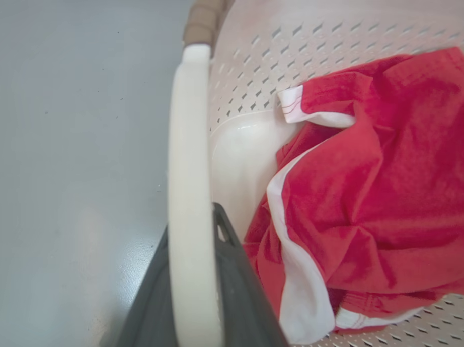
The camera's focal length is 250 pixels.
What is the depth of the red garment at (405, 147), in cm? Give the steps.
True size ≈ 16.8 cm
Edge pixels: (394, 57), (425, 305)
Size in pixels = sqrt((425 - 394)^2 + (305 - 57)^2) = 250 px
Depth = focal length * true size / size in pixels = 250 * 16.8 / 250 = 16.8 cm
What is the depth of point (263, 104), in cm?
20.6
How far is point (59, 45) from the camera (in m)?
0.237
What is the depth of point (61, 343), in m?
0.215
